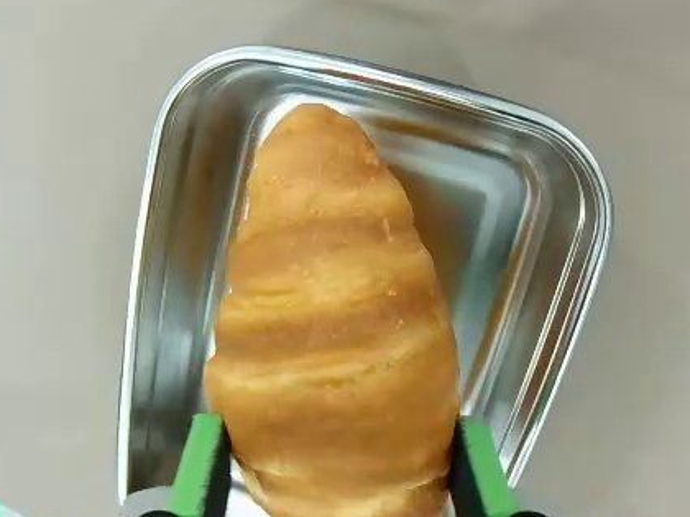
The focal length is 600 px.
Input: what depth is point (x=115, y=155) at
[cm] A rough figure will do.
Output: around 22 cm
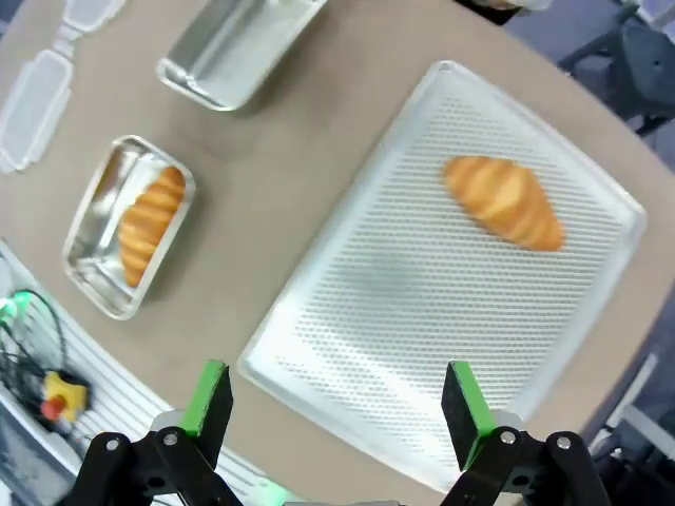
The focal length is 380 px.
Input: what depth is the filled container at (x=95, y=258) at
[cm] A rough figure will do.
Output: around 42 cm
